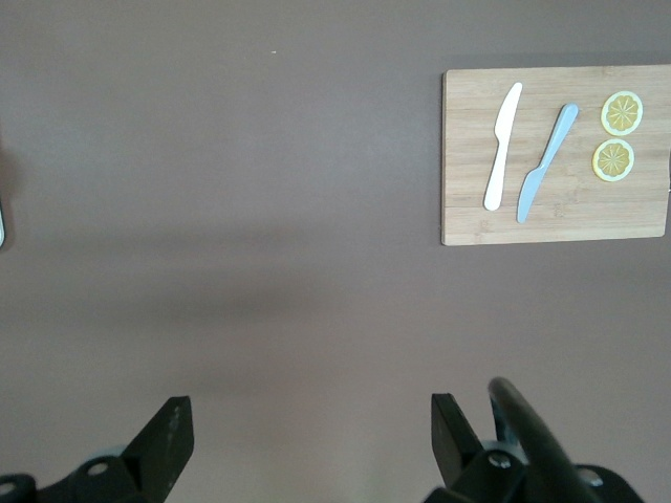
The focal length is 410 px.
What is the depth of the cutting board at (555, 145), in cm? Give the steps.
Real size ≈ 23.9 cm
Endpoints: (554, 68), (558, 240)
Size in the image = √((558 - 554)² + (240 - 68)²) = 172 px
Depth = focal length · real size / size in the image = 410 · 23.9 / 172 = 57.0 cm
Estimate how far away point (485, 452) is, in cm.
11.1
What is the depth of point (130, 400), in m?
0.617
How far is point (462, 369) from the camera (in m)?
0.631
